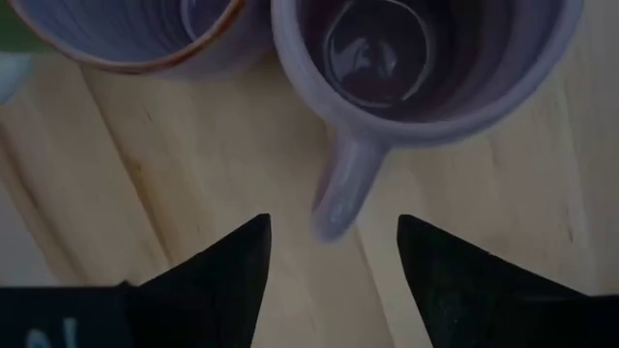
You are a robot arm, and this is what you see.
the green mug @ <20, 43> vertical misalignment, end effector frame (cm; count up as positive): +7
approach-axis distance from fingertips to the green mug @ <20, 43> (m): 0.07
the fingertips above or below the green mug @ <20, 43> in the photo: below
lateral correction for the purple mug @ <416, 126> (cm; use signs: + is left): -2
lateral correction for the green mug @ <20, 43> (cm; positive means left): +15
